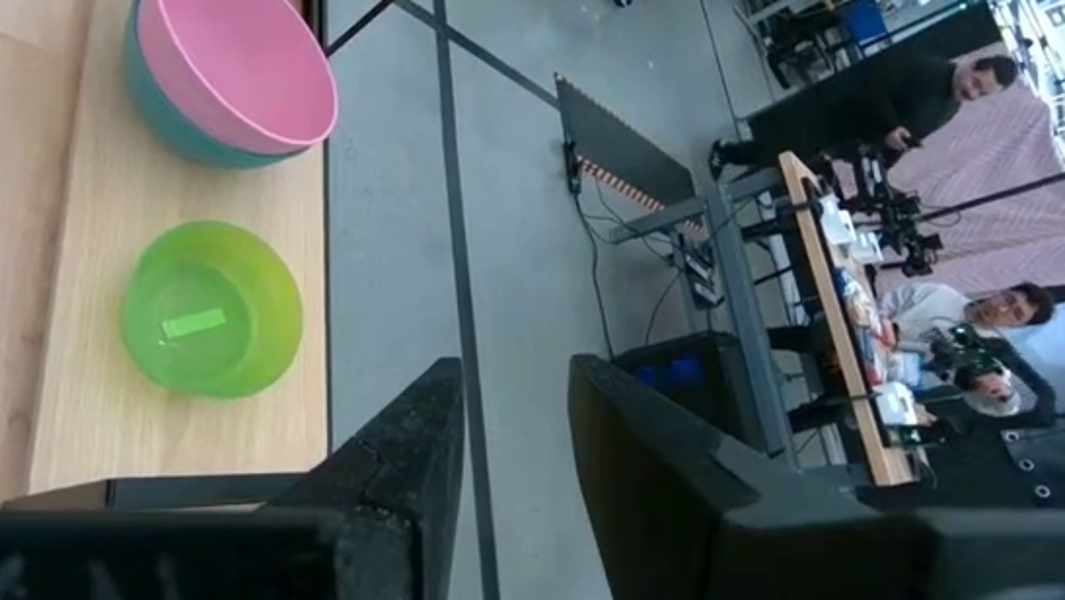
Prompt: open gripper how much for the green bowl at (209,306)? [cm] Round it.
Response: about 11 cm

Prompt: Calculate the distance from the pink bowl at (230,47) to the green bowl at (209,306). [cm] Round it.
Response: about 20 cm

